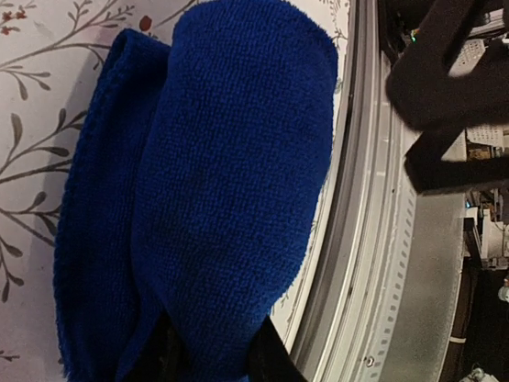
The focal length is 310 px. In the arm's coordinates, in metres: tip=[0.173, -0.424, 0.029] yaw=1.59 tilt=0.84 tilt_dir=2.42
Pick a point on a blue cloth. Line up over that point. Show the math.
Blue cloth: at (202, 162)
Going straight down, the gripper lands at: (169, 293)
Error right in the image ≈ -0.016 m (measured parallel to the ground, though from here the point appears right of the landing spot)
Error up in the image ≈ 0.048 m
Image right, in the arm's axes = (cos(yaw), sin(yaw)) = (cos(1.59), sin(1.59)) = (-0.019, 1.000)
Image up, in the arm's axes = (-sin(yaw), cos(yaw)) = (-1.000, -0.019)
Move = error right × image right + error up × image up = -0.016 × (-0.019, 1.000) + 0.048 × (-1.000, -0.019) = (-0.048, -0.017) m
Target = tip + move = (0.173, -0.424) + (-0.048, -0.017) = (0.125, -0.441) m
Distance to move = √((-0.048)² + (-0.017)²) = 0.051 m
Already lined up (within 0.02 m)? 0.051 ≥ 0.02, so no
